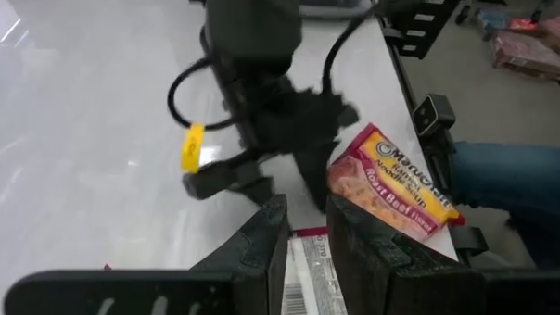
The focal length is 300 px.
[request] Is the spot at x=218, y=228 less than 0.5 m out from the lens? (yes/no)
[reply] yes
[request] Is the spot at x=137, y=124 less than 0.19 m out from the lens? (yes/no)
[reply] no
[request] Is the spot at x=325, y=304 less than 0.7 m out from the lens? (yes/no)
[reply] yes
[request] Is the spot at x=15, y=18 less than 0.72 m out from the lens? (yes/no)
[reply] yes
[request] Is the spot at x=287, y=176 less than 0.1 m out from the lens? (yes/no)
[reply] no
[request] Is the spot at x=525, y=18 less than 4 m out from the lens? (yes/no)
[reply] yes
